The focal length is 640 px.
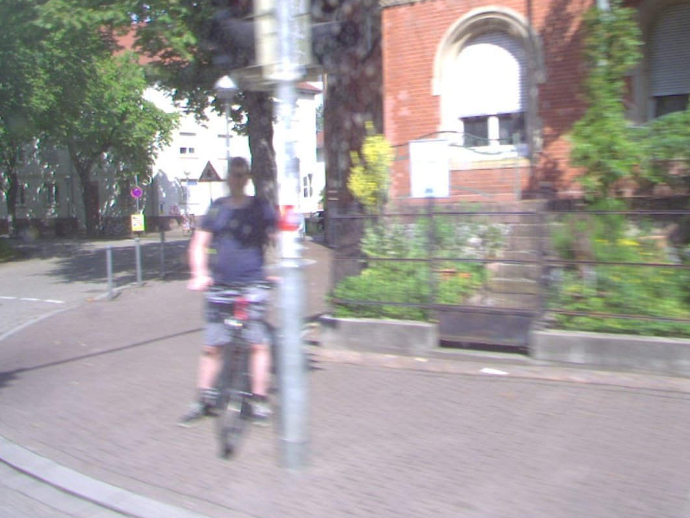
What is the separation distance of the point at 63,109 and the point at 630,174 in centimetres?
3006

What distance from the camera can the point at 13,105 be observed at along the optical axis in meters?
21.4

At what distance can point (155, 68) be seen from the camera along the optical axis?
10.4 meters

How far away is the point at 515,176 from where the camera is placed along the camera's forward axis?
1117 cm

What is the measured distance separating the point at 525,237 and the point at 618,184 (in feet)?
4.77

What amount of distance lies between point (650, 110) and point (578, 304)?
19.2ft

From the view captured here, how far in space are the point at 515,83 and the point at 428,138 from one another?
6.23 feet

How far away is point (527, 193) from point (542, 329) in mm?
5116

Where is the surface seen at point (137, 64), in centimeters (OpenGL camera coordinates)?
(-326, 297, -1036)

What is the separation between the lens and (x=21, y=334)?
8.77 m

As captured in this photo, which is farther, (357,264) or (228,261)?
(357,264)

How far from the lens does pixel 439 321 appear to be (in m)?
5.91

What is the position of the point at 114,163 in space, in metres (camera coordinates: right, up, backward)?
(-15.87, 6.46, -46.03)

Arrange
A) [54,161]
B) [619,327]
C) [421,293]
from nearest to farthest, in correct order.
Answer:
[619,327] → [421,293] → [54,161]

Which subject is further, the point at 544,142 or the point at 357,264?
the point at 544,142

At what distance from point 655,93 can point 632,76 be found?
1.50ft

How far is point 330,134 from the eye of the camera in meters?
26.3

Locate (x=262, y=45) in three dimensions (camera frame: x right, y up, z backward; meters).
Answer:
(-0.44, 1.11, -3.45)

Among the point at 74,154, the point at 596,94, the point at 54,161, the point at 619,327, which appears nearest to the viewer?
the point at 619,327

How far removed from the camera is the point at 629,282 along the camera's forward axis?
572 cm

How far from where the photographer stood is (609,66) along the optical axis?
325 inches

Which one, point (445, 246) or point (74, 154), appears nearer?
point (445, 246)

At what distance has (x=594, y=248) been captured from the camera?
22.8ft
